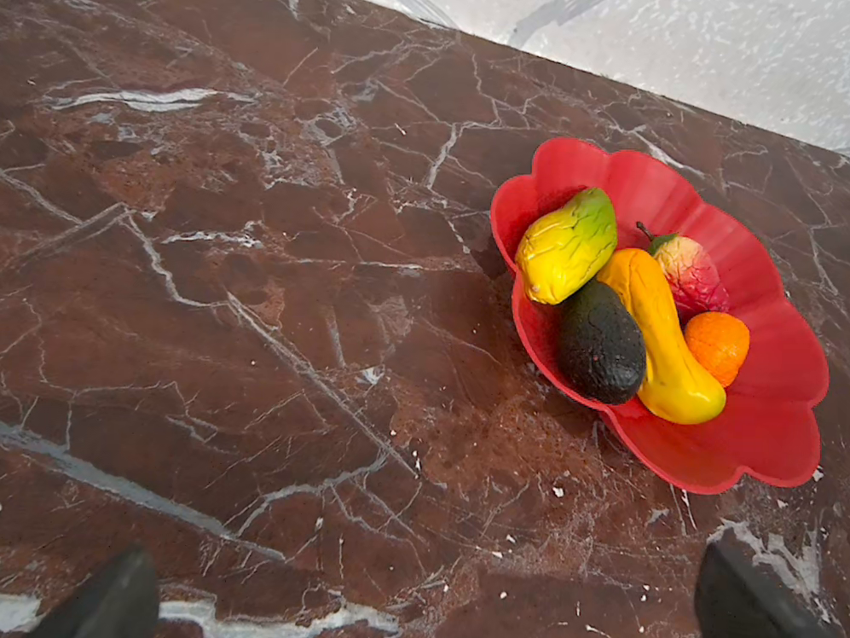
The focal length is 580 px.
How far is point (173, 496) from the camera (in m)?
0.261
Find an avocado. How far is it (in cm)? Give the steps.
Position in the image: (601, 341)
Endpoints: (566, 301), (631, 397)
Size in the image = √((631 - 566)² + (397 - 301)²) = 116 px
Real size ≈ 6.6 cm
Depth = focal length × real size / size in the image = 580 × 6.6 / 116 = 33.0 cm
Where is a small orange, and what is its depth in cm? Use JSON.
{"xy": [714, 333], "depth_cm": 38.9}
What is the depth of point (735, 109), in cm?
71.1
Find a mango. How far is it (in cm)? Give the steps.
Position in the image: (567, 245)
Endpoints: (546, 214), (589, 278)
Size in the image = √((589 - 546)² + (278 - 214)²) = 77 px
Real size ≈ 4.8 cm
Depth = focal length × real size / size in the image = 580 × 4.8 / 77 = 36.2 cm
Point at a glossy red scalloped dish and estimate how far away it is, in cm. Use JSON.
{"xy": [760, 440], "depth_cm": 36.1}
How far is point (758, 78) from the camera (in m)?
0.678
